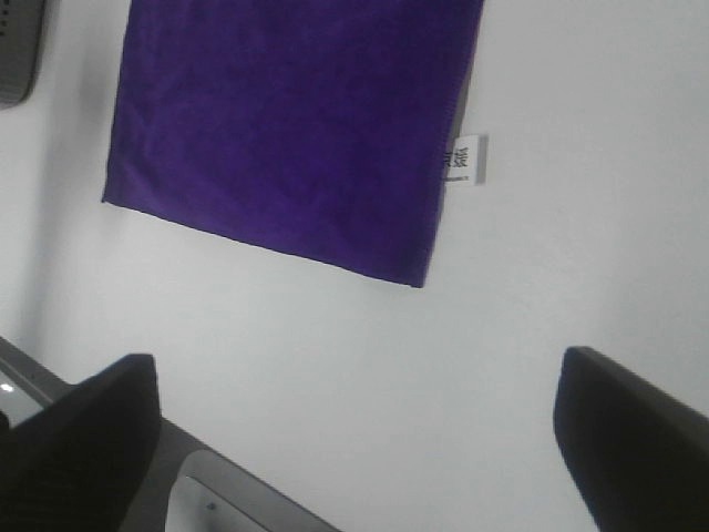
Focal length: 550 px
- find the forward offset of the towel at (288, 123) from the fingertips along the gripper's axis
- around 9 inches
